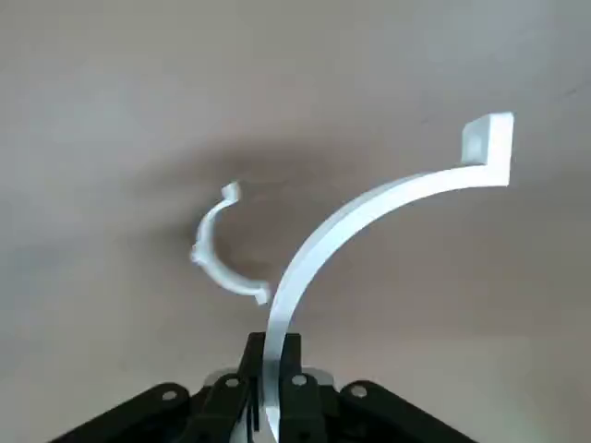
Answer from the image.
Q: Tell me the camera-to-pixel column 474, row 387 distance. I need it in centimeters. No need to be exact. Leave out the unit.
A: 45
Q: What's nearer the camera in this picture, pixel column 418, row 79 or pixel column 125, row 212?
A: pixel column 418, row 79
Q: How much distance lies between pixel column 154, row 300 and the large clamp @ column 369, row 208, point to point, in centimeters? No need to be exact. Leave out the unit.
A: 44
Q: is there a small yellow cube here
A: Nope
